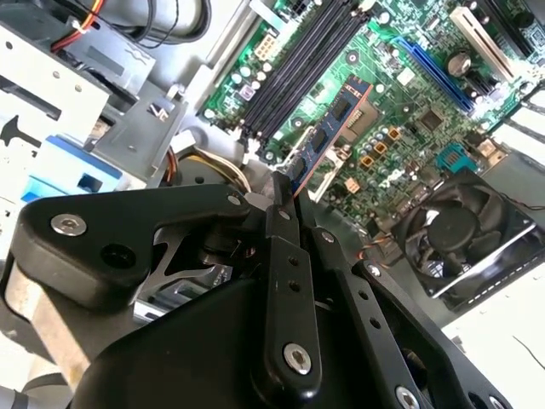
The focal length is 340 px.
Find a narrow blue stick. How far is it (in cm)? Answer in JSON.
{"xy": [331, 128], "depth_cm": 14.4}
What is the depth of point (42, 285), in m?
0.07
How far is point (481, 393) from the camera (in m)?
0.08
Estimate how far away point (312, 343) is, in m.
0.07
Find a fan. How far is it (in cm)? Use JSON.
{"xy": [460, 231], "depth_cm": 27.8}
